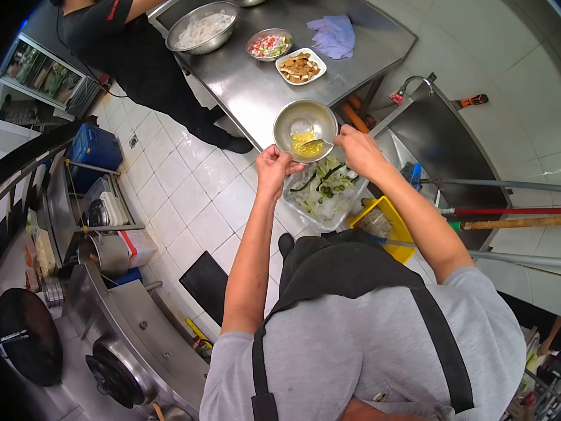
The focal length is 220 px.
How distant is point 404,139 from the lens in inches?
38.71

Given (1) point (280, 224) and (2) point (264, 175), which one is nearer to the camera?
(2) point (264, 175)

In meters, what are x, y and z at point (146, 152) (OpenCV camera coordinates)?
(-1.149, -0.485, 1.525)

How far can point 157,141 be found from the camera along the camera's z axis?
1514mm

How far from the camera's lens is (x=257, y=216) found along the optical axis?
453 mm

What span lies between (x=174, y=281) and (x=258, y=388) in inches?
61.28

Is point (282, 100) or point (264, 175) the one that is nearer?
point (264, 175)

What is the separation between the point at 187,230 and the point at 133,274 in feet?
2.062

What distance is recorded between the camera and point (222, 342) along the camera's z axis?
30.0 centimetres

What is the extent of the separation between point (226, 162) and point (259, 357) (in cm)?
139.8

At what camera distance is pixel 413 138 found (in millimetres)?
930

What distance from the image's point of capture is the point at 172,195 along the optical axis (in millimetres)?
1506

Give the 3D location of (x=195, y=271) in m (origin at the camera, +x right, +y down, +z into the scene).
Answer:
(-0.641, 0.450, 1.483)

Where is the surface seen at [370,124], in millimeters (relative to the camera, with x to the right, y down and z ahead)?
(533, -523, 1140)

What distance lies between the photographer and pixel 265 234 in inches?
17.97

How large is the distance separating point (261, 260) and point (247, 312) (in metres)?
0.114

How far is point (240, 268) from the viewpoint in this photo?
1.380 feet

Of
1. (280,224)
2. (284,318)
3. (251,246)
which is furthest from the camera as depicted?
(280,224)

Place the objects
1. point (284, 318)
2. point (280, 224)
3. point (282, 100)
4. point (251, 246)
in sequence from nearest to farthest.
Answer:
1. point (284, 318)
2. point (251, 246)
3. point (282, 100)
4. point (280, 224)

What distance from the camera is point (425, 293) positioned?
0.223 metres

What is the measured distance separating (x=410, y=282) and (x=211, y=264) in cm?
140.8

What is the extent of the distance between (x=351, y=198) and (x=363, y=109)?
20.99 inches
